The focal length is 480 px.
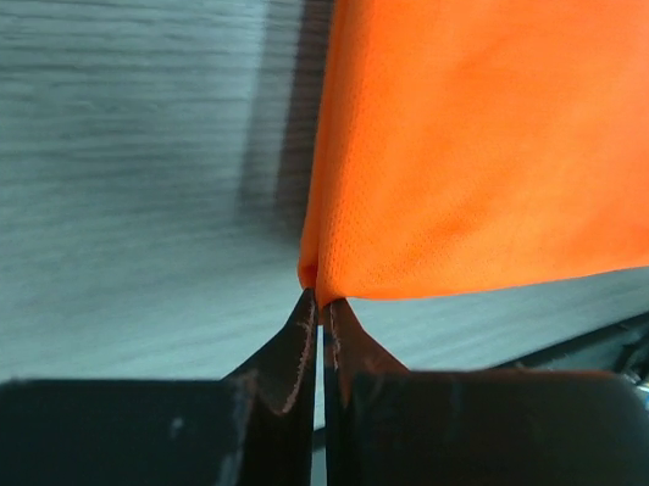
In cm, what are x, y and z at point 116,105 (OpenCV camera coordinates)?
(-4.7, -3.1, 10.9)

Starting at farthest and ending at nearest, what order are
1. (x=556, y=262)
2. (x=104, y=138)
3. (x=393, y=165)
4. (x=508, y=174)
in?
(x=556, y=262) → (x=508, y=174) → (x=393, y=165) → (x=104, y=138)

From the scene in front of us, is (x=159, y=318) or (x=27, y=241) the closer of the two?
(x=27, y=241)

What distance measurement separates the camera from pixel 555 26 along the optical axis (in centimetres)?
14.6

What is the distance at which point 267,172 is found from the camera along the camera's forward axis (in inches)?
5.39

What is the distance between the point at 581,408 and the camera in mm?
32

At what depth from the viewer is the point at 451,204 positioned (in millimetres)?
164

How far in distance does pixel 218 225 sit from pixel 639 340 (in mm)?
364

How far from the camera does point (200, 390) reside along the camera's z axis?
0.03 meters

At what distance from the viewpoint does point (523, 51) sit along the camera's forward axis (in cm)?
14.6

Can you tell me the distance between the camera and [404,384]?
3.4cm

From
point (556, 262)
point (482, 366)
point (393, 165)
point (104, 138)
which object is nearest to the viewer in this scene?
point (104, 138)

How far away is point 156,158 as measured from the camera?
120 millimetres

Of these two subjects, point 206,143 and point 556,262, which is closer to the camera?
point 206,143

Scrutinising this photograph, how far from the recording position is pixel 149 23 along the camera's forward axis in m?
0.10

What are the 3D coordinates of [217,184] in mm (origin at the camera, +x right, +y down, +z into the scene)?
(-29, -16, 132)

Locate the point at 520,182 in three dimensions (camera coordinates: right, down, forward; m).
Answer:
(0.072, -0.022, 0.174)

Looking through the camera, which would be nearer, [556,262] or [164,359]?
[164,359]

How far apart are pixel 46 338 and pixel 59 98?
6.8 centimetres

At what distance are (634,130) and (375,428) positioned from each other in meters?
0.20

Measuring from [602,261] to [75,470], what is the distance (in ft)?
0.79

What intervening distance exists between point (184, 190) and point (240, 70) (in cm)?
3.5

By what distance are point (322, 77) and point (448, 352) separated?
0.17m
